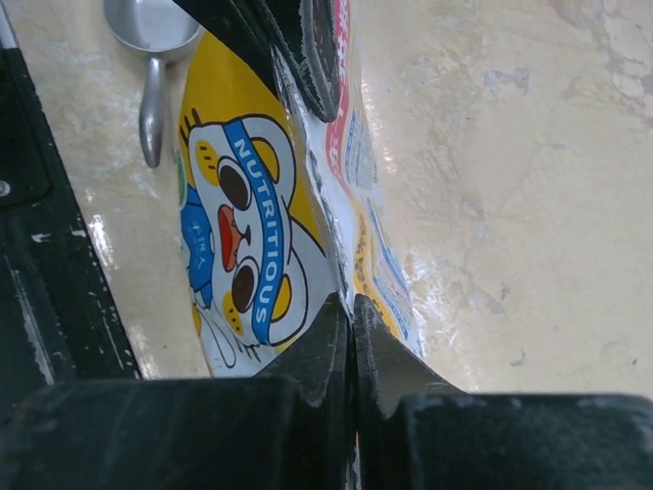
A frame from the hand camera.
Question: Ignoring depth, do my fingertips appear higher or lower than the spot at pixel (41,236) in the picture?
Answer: lower

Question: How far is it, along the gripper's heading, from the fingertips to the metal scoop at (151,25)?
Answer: around 0.345 metres

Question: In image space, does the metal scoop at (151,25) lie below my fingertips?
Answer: no

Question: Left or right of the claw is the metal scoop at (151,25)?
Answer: left

